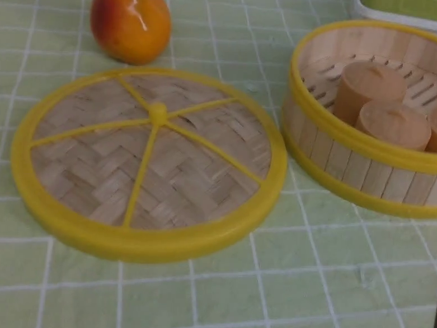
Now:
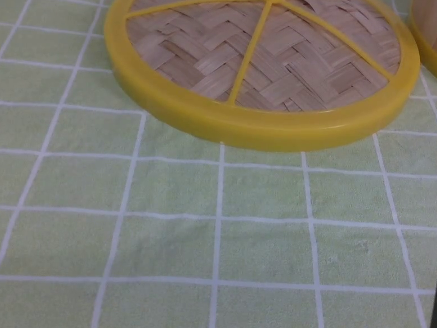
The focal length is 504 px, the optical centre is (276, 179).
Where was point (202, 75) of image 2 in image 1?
[99, 202]
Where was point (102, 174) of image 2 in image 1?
[16, 306]
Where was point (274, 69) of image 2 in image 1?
[162, 190]
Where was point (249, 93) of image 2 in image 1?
[141, 215]
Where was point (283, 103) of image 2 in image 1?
[170, 221]
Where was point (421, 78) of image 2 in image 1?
[290, 173]
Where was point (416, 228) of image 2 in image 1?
[280, 320]
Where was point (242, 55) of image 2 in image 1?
[133, 180]
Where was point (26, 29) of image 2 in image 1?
out of view
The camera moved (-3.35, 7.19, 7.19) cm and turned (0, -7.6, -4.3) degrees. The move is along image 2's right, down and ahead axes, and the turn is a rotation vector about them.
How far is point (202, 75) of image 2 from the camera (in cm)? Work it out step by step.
Match in image 1: (99, 202)
Lens distortion: small
With the camera's turn undone = (99, 202) rotated by (0, 7.6, 4.3) degrees = (170, 191)
Shift in y = 191 - 75 = 116 px
Pixels from centre = 191 - 179 = 12 px
Depth = (focal length * move down - pixels from centre * move ahead) / shift = (504 * 7.19 - 12 * 7.19) / 116 = (3623.76 - 86.28) / 116 = 3537.48 / 116 = 30.5 cm
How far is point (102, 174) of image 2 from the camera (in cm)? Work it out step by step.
Match in image 1: (16, 306)
Lens distortion: small
With the camera's turn undone = (16, 306) rotated by (0, 7.6, 4.3) degrees = (88, 282)
Shift in y = 282 - 174 = 108 px
Pixels from centre = 282 - 179 = 103 px
Depth = (focal length * move down - pixels from centre * move ahead) / shift = (504 * 7.19 - 103 * 7.19) / 108 = (3623.76 - 740.57) / 108 = 2883.19 / 108 = 26.7 cm
